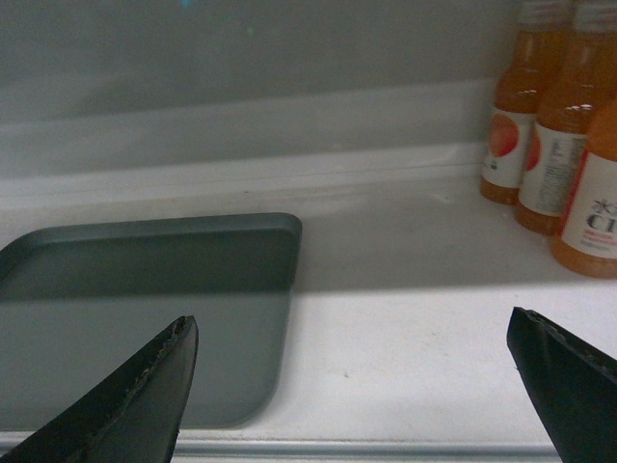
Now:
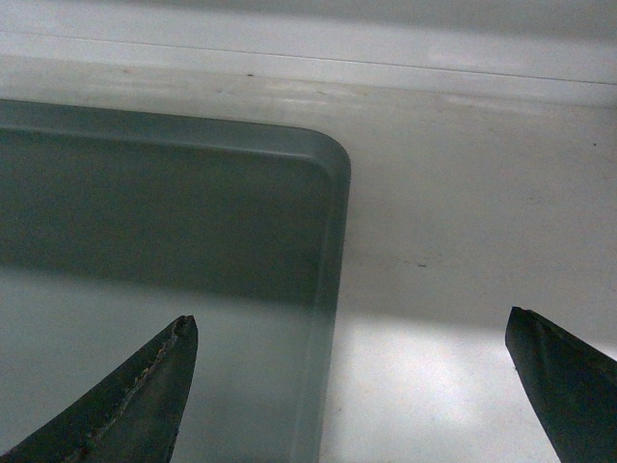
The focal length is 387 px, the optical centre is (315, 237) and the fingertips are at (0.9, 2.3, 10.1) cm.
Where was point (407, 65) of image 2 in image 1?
[338, 172]
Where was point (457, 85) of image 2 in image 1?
[367, 178]
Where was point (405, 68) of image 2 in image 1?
[337, 174]
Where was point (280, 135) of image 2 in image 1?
[263, 218]
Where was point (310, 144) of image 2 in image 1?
[280, 220]
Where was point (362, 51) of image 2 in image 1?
[311, 169]
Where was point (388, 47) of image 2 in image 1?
[325, 165]
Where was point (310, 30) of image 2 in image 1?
[279, 162]
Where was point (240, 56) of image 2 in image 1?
[240, 182]
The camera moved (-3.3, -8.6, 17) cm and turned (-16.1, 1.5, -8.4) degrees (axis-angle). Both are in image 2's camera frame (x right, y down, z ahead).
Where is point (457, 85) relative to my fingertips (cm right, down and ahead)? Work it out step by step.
In image 1: (367, 178)
Lens distortion: small
Corrected for the turn = (367, 178) rotated by (16.1, -1.5, 8.4) degrees = (378, 68)
Disparity in x = 378 - 457 = -79 px
Pixels from centre = 378 - 315 = 63 px
Depth = (focal length * move right - pixels from centre * move ahead) / disparity = (387 * (-3.3) - 63 * 17) / (-79) = (-1277.1 - 1071) / (-79) = -2348.1 / (-79) = 29.7 cm
Right of the camera ~ 11.0 cm
Down from the camera ~ -11.8 cm
Offset = (right, down, depth) - fingertips = (11.0, -11.8, 29.7) - (0.9, 2.3, 10.1) = (10.1, -14.1, 19.6) cm
Between the fingers? no
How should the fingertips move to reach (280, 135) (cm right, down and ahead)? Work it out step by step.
In image 1: (263, 218)
Lens distortion: small
Corrected for the turn = (263, 218) rotated by (16.1, -1.5, 8.4) degrees = (261, 96)
Disparity in y = 96 - 135 = -39 px
Pixels from centre = 96 - 237 = -141 px
Depth = (focal length * move down - pixels from centre * move ahead) / disparity = (387 * (-8.6) - (-141) * 17) / (-39) = (-3328.2 - (-2397)) / (-39) = -931.2 / (-39) = 23.9 cm
Right of the camera = (x - centre x) * depth / focal length = (280 - 315) * 23.9 / 387 = -2.2 cm
Down from the camera = (y - centre y) * depth / focal length = (135 - 237) * 23.9 / 387 = -6.3 cm
Offset = (right, down, depth) - fingertips = (-2.2, -6.3, 23.9) - (0.9, 2.3, 10.1) = (-3.1, -8.6, 13.8) cm
Between the fingers? no
